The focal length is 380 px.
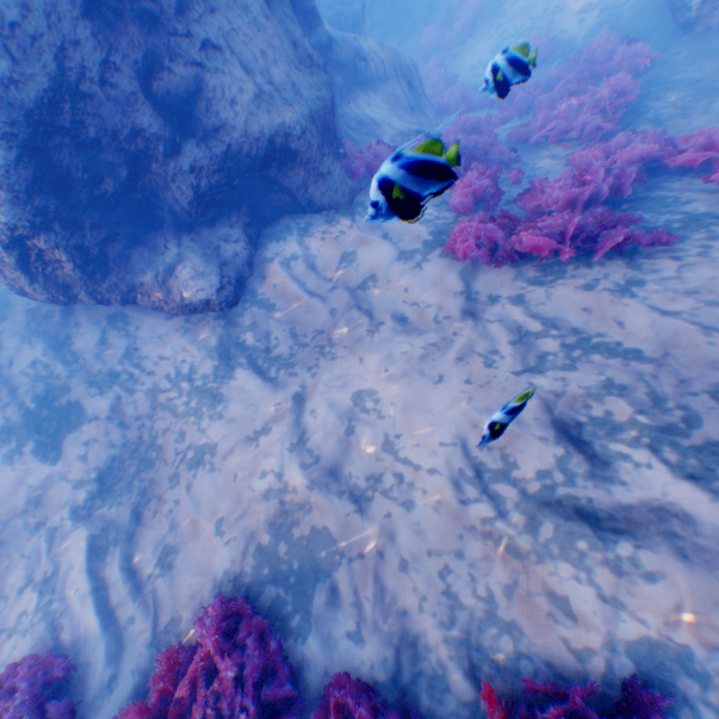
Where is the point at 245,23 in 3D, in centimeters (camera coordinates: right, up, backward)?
(-189, 552, -632)

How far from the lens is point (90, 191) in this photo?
618cm

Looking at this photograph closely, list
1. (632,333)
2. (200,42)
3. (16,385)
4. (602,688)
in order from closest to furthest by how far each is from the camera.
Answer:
(602,688)
(632,333)
(200,42)
(16,385)

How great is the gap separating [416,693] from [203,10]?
360 inches

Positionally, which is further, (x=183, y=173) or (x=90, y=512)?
(x=183, y=173)

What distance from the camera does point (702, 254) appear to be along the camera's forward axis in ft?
15.3

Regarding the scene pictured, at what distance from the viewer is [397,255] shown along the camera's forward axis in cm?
647

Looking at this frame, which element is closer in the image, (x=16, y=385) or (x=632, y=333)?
(x=632, y=333)

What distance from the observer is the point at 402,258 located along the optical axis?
6.40 meters

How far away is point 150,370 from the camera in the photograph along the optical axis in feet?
22.3

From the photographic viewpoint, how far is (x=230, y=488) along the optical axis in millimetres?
4967

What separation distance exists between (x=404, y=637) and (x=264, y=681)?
1.43m

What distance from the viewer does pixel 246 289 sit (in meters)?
7.22

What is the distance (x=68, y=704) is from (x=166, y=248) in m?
6.46

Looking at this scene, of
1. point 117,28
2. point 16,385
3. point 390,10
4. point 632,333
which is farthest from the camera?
point 390,10

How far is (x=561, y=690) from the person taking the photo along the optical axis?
2716 mm

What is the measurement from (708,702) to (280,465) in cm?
417

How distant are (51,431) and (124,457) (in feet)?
5.38

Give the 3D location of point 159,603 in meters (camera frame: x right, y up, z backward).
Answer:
(-2.34, -2.86, -4.39)

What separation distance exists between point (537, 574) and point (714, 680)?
1.15 m

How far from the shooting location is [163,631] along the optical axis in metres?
4.17

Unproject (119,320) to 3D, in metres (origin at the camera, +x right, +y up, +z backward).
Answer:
(-4.62, 0.75, -7.30)
